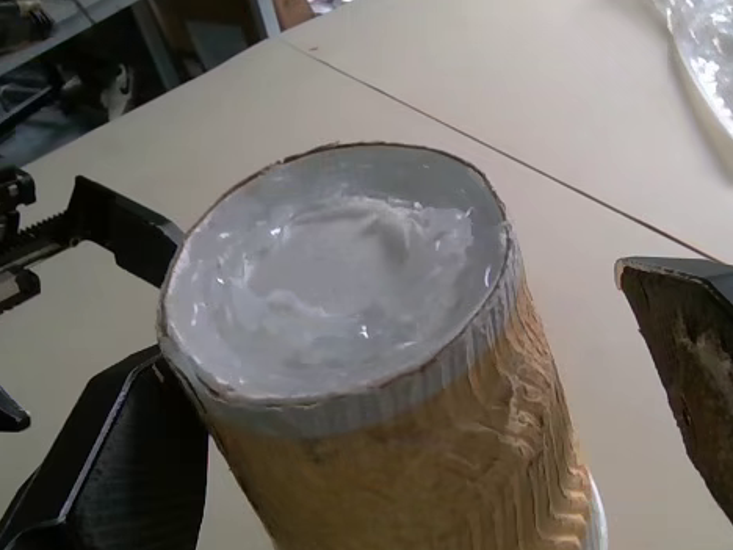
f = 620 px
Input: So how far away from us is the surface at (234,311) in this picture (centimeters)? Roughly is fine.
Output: ~8 cm.
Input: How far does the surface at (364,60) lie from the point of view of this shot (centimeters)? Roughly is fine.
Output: ~54 cm.
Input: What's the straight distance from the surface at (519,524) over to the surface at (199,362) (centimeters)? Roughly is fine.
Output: ~5 cm.
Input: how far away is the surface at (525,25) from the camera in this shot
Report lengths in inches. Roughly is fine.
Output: ~21 in.
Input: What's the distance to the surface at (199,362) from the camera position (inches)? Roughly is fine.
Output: ~3 in.
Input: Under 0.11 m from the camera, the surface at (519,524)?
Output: Yes.
